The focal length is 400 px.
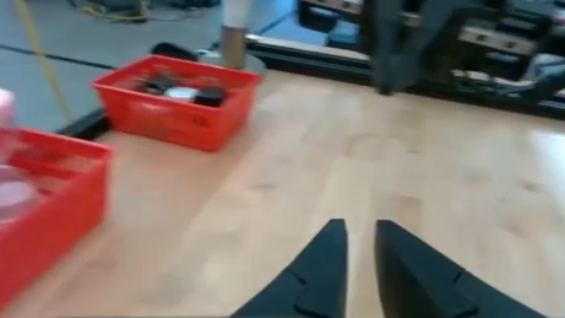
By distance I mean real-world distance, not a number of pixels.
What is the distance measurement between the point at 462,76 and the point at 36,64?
3.036m

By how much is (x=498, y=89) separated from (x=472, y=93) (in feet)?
0.153

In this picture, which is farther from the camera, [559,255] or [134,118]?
[134,118]

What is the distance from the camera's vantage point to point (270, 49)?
70.3 cm

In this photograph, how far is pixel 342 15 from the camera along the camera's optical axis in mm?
290

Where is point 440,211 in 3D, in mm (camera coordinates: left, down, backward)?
(-149, 50, -361)

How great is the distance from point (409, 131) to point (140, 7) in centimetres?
400.0

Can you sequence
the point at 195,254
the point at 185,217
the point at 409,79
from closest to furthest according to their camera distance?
the point at 409,79 < the point at 195,254 < the point at 185,217

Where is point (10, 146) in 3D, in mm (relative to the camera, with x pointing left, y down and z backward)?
(194, -9, -304)

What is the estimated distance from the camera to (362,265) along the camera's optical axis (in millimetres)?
301

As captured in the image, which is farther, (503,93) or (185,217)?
(503,93)

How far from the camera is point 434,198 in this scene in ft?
1.241

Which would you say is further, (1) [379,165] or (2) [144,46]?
(2) [144,46]

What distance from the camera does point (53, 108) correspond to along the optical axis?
2.354 meters

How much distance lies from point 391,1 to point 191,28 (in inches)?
150.69

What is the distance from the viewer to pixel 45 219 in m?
0.272

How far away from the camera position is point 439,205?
1.210 feet

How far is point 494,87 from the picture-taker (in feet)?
1.944

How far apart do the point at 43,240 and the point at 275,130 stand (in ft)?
0.886

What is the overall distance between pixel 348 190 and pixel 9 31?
3890 mm

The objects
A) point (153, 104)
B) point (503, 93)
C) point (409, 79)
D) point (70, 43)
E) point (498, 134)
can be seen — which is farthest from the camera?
point (70, 43)

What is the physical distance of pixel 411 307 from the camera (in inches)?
2.87

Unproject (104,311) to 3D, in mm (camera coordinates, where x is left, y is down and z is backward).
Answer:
(112, 97, -262)
